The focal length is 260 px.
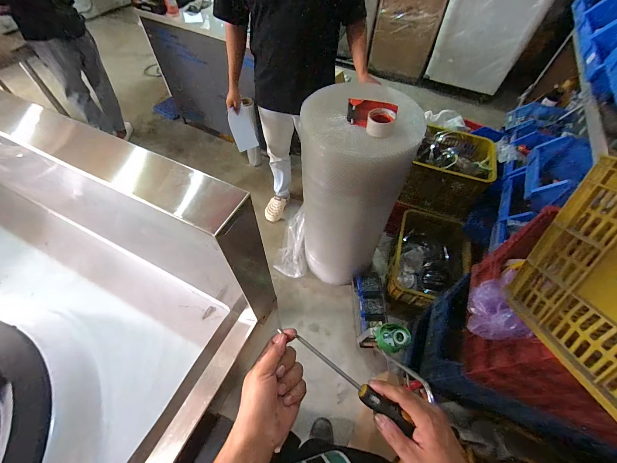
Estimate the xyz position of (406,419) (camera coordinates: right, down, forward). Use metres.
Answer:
(0.132, 0.253, 0.353)

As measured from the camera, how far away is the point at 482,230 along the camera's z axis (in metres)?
1.39

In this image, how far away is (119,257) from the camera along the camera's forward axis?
0.49 m

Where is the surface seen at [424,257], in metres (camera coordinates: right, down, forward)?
(0.693, 0.152, 1.566)

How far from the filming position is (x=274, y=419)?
1.068ft

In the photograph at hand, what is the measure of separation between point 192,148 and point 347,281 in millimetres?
1877

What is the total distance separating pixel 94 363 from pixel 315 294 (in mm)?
1291

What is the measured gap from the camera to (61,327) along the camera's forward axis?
41.5 cm

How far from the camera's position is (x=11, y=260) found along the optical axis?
0.50 meters

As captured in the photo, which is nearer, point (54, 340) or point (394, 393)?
point (394, 393)

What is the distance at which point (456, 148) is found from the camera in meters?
1.44

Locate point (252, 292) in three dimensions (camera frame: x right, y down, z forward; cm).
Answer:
(-7.2, 8.0, 34.2)

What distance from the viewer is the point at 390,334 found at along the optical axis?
111.0 cm

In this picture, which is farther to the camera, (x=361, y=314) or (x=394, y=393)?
(x=361, y=314)

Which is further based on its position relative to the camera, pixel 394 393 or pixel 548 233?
pixel 548 233

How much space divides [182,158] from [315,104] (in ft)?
6.11

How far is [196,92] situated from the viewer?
214.1 centimetres

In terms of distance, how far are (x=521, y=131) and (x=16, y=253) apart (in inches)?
82.62

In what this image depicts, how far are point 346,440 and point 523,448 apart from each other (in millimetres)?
668

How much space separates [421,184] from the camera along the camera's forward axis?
58.61 inches

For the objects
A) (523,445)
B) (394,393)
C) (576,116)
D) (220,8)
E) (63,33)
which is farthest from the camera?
(63,33)

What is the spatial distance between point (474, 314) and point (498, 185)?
2.910ft

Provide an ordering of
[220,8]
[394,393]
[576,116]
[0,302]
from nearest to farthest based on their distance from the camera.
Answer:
1. [394,393]
2. [0,302]
3. [220,8]
4. [576,116]
